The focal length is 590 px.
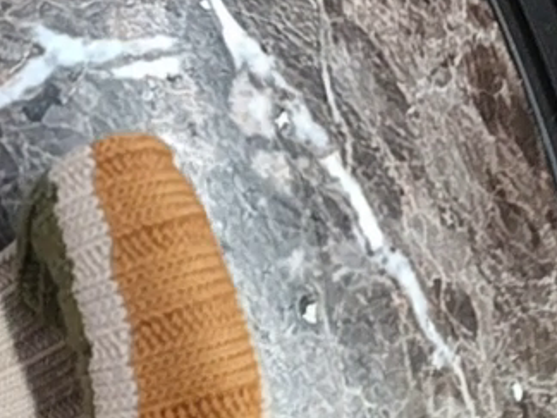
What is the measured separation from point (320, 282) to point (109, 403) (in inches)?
2.37

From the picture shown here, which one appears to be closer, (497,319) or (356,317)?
(356,317)

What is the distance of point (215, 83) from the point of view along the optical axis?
12.2 centimetres

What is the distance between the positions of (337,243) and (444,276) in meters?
0.032

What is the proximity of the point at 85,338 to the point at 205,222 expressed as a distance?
25 millimetres

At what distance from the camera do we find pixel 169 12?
12.0 cm

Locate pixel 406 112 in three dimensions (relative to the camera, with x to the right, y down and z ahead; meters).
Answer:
(0.033, -0.024, 0.146)

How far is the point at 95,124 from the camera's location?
0.108 metres

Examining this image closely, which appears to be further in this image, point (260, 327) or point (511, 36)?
point (511, 36)

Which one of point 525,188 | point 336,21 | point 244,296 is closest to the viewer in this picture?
point 244,296

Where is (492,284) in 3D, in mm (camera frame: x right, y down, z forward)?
(57, 20, 150)

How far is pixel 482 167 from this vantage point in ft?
0.513

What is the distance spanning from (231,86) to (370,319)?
5.9cm

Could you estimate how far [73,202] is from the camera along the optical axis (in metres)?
0.081

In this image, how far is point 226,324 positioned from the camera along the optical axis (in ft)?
0.260

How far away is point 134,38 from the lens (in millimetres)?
115

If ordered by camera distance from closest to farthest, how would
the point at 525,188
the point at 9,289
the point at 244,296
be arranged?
the point at 9,289, the point at 244,296, the point at 525,188

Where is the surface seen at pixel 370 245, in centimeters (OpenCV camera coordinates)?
(2.1, 0.8, 13.3)

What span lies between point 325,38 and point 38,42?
2.67 inches

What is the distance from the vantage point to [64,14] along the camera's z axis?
0.109 meters

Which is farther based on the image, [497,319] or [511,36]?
[511,36]

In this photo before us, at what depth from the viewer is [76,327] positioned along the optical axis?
0.079 metres
